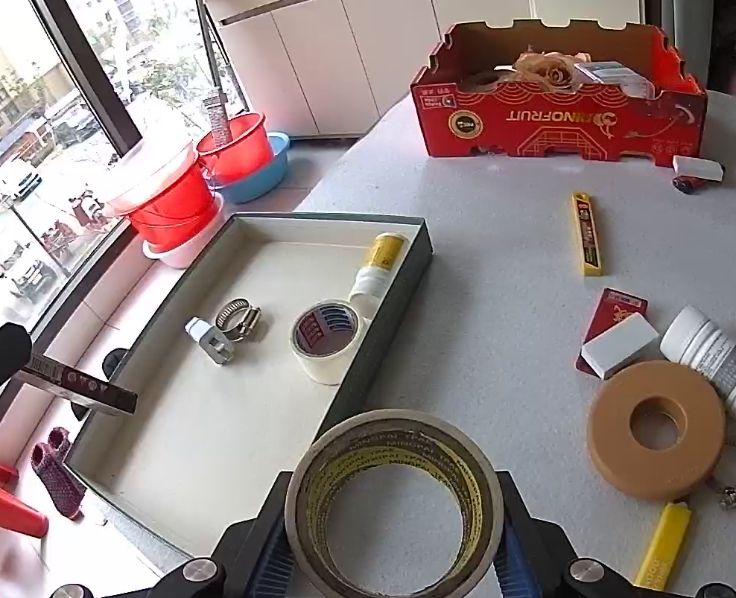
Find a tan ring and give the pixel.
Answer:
(655, 429)

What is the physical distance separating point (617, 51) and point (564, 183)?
0.966ft

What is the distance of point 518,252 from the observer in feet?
1.154

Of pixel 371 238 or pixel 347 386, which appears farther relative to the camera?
pixel 371 238

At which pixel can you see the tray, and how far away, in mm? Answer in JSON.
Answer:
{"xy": [389, 320], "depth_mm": 318}

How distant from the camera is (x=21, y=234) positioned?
1.235 metres

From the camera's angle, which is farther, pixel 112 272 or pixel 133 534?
pixel 112 272

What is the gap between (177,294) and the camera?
392mm

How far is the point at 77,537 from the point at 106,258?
0.932 m

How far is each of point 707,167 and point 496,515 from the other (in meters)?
0.426

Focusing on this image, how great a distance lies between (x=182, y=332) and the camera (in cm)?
39.6

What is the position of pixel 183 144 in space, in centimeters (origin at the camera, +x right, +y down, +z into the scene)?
(-56.3, -48.8, 127.9)

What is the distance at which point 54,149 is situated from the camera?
49.59 inches

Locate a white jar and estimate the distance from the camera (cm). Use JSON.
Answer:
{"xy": [716, 358], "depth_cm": 20.6}

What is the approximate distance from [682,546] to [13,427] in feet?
5.574

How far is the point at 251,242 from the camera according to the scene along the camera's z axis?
0.456 metres

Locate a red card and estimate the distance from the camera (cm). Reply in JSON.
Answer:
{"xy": [620, 305], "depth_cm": 27.8}

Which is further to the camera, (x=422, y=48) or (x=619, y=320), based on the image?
(x=422, y=48)

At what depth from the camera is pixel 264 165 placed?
1580 mm

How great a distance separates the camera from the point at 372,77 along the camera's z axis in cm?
138.4

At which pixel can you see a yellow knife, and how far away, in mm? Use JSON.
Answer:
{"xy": [585, 231], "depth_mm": 335}

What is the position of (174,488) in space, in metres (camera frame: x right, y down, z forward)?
(-0.140, 0.130, 0.287)

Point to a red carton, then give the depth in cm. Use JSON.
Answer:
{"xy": [561, 102], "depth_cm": 37.8}
